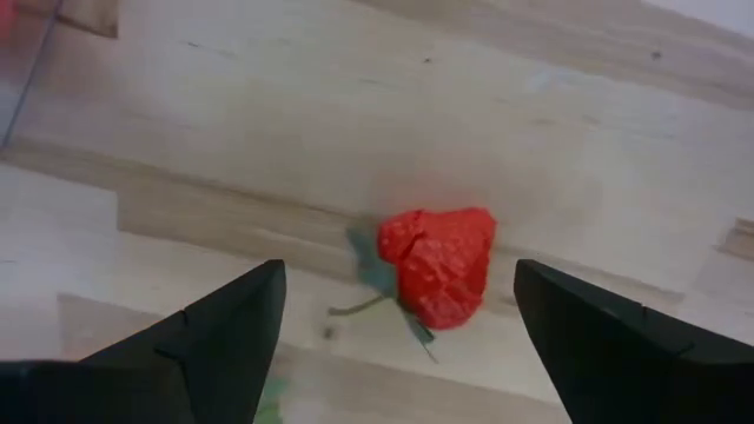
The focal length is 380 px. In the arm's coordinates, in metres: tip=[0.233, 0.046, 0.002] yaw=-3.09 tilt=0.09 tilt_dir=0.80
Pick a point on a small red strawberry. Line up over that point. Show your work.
Small red strawberry: at (436, 280)
Where the gripper would land: (413, 276)
Error right in the picture ≈ 0.006 m
Error up in the picture ≈ 0.003 m
Picture right, in the arm's axes = (cos(yaw), sin(yaw)) = (cos(-3.09), sin(-3.09)) = (-0.999, -0.052)
Picture up, in the arm's axes = (-sin(yaw), cos(yaw)) = (0.052, -0.999)
Move = error right × picture right + error up × picture up = 0.006 × (-0.999, -0.052) + 0.003 × (0.052, -0.999) = (-0.006, -0.003) m
Goal = tip + move = (0.233, 0.046) + (-0.006, -0.003) = (0.227, 0.043) m
Distance to move = √((-0.006)² + (-0.003)²) = 0.007 m
Lined up already (within 0.02 m)? 0.007 < 0.02, so yes
